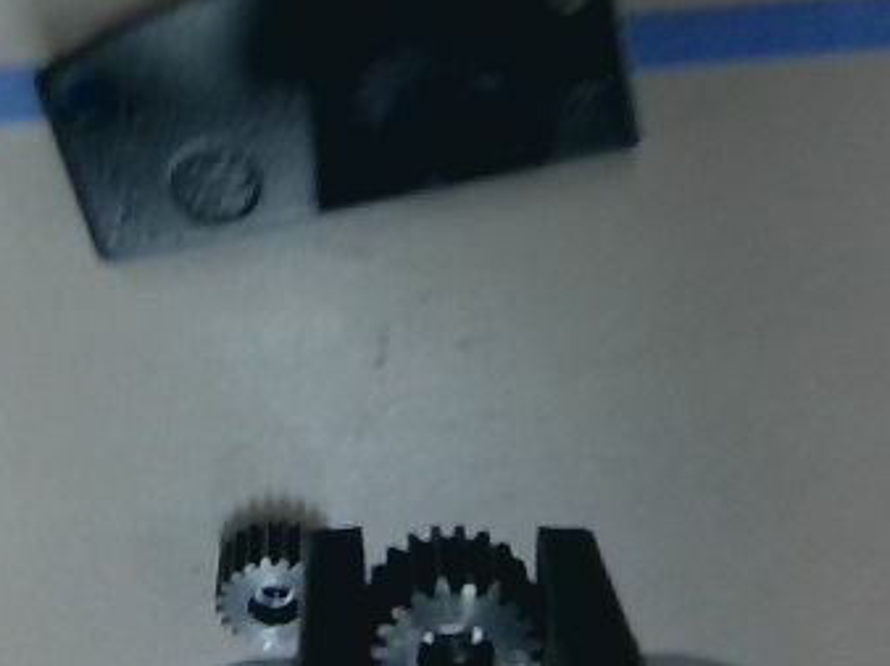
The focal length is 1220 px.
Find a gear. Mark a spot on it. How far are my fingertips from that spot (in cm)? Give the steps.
Where the fingertips would meet: at (449, 605), depth ≈ 16.0 cm
Gear: at (456, 651), depth ≈ 13.3 cm
Forward = object depth − fingertip depth = 13.3 − 16.0 = -2.7 cm
Right of the fingertips ≈ -0.1 cm
Down from the fingertips ≈ -0.5 cm
Total distance = √(forward² + right² + down²) = √((-2.7)² + (-0.1)² + (-0.5)²) = 2.7 cm
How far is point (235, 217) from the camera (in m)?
0.193
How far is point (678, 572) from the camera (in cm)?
23.7
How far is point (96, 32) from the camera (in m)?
0.193
